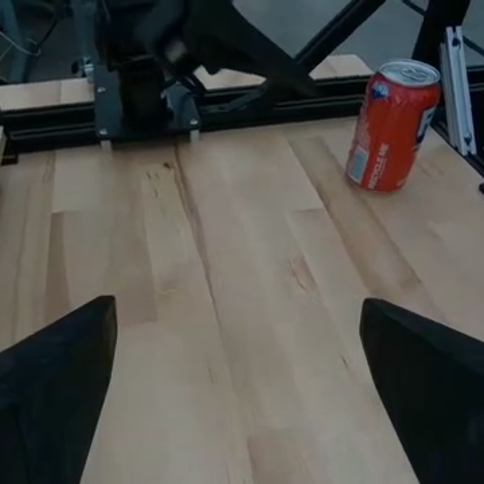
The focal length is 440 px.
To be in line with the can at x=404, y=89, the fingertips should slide 15.9 cm to the right.
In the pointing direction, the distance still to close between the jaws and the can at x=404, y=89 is 31.2 cm.
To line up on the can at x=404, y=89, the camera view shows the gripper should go up.
